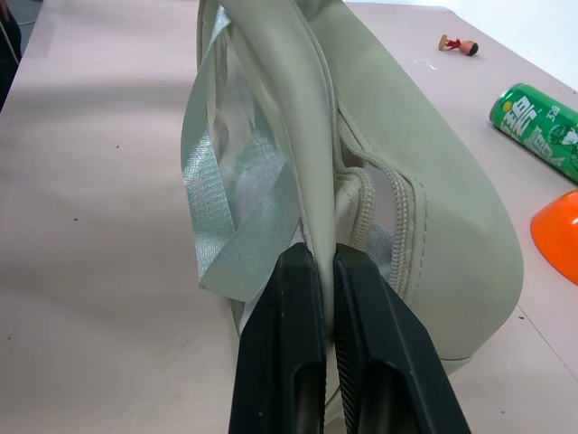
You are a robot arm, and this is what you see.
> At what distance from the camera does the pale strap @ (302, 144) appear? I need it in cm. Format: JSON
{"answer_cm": 9.8}
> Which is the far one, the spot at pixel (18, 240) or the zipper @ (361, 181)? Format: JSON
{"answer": "spot at pixel (18, 240)"}
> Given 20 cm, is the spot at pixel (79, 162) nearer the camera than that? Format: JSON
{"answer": false}
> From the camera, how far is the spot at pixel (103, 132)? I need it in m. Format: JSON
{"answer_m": 0.333}
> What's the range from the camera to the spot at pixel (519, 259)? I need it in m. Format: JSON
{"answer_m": 0.105}
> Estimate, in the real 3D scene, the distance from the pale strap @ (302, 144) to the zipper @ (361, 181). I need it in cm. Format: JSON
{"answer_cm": 2.0}
